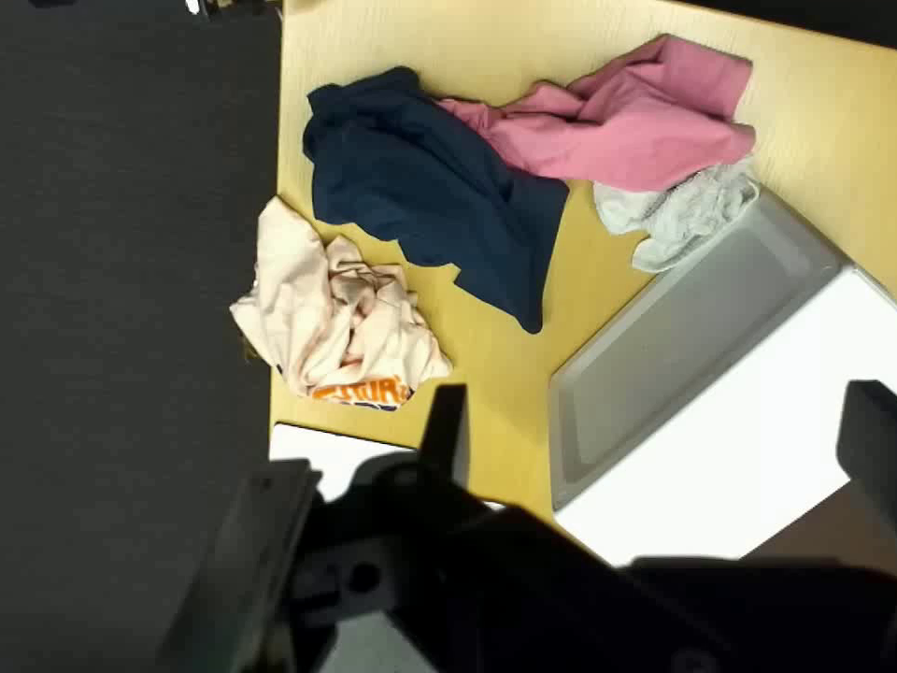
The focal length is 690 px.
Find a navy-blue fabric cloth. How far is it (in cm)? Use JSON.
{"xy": [413, 178], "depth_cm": 67.6}
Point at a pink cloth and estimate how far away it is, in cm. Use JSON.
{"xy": [630, 129], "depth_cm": 67.8}
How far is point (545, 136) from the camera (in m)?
0.70
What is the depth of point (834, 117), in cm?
72.6
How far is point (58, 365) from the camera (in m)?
1.80
